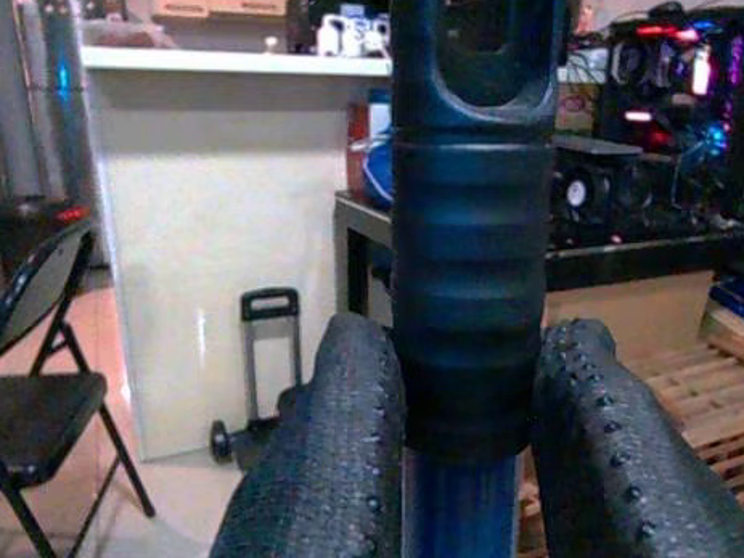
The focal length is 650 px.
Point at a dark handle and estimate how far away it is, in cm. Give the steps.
Location: (251, 309)
Edge pixels: (241, 307), (297, 300)
Span in pixels = √((297 - 241)² + (307 - 300)²) = 56 px
Real span ≈ 13.6 cm
Distance from the camera = focal length · real span / span in pixels = 650 · 13.6 / 56 = 157.9 cm
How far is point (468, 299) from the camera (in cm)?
8.8
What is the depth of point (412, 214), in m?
0.088
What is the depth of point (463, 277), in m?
0.088
